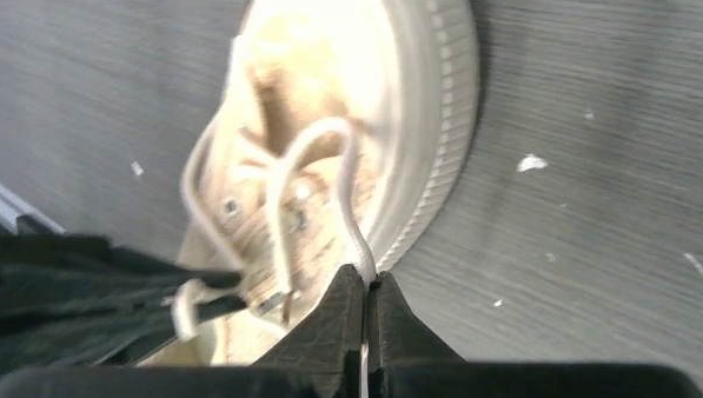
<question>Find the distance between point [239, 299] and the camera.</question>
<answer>About 20.5 centimeters from the camera.</answer>
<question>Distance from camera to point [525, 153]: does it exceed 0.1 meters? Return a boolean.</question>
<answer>true</answer>
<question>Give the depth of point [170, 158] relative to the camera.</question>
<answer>The camera is 33.7 centimeters from point [170, 158].</answer>
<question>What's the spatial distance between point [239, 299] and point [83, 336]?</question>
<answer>Around 5.6 centimeters.</answer>
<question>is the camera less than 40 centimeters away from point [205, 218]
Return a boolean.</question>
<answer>true</answer>
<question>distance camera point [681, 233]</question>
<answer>I'd estimate 16.4 centimeters.</answer>
